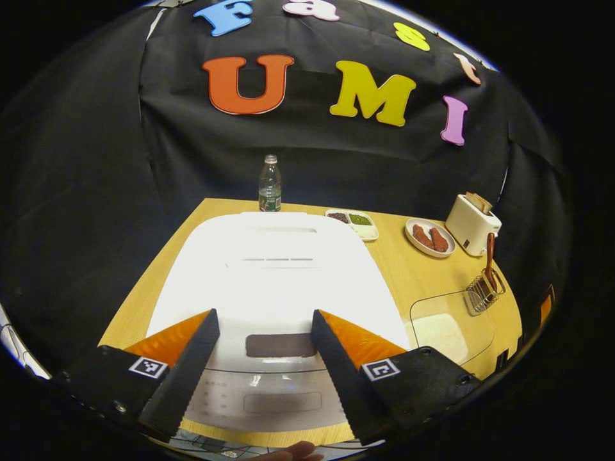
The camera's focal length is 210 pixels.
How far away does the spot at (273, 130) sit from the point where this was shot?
63.9 centimeters

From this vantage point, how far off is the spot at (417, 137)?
68.2 centimeters

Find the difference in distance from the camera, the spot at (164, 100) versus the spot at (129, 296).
18.3 centimeters

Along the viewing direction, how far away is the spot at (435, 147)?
71.1 centimeters

